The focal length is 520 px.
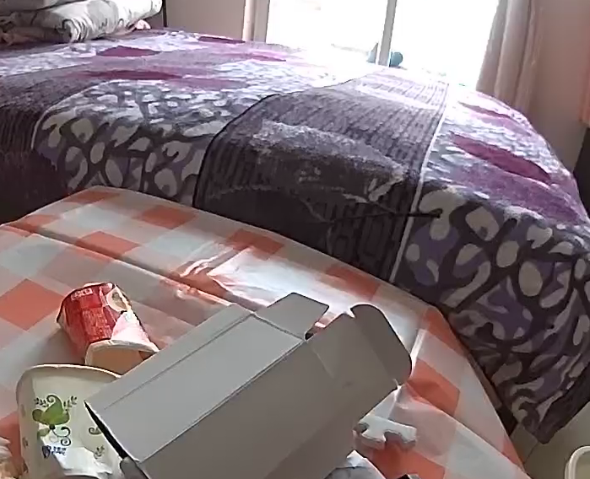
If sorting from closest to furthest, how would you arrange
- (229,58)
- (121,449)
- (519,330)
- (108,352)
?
1. (121,449)
2. (108,352)
3. (519,330)
4. (229,58)

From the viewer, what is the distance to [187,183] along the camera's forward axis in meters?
0.653

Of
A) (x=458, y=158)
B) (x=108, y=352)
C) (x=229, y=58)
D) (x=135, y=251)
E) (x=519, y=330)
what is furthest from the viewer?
(x=229, y=58)

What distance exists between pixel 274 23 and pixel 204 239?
244.3 centimetres

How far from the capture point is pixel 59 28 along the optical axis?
1501 mm

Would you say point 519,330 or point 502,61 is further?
point 502,61

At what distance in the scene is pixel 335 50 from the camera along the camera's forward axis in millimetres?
2674

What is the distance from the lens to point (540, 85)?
2243 mm

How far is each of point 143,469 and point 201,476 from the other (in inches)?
1.04

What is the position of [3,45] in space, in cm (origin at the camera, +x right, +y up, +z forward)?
(-93.0, 71.6, 149.3)

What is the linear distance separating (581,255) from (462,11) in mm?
2209

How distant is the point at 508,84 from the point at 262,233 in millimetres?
2072

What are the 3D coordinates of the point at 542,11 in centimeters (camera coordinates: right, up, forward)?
(120.2, 110.3, 208.7)

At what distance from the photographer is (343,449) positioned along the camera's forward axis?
0.258m

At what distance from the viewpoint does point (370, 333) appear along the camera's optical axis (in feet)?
0.945

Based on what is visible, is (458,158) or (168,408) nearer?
(168,408)

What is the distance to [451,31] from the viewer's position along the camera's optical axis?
241.8 centimetres

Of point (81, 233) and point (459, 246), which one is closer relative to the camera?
point (81, 233)

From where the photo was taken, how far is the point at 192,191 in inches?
25.63

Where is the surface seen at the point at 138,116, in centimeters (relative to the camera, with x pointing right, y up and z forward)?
(-21.2, 17.9, 69.9)

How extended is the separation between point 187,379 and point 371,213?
0.396 m

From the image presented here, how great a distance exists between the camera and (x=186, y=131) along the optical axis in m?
0.668

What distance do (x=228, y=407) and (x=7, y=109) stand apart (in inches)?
28.64
